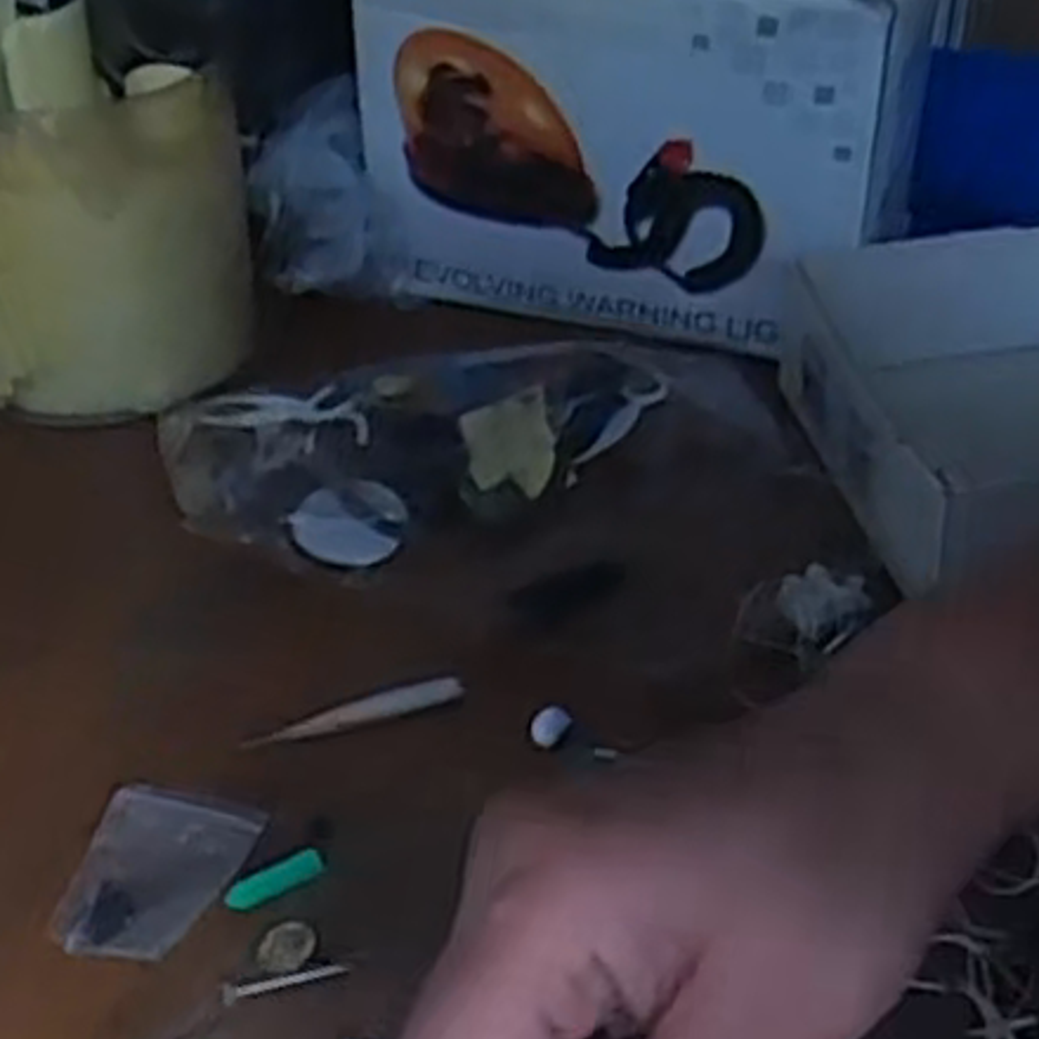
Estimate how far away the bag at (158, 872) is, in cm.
39.8
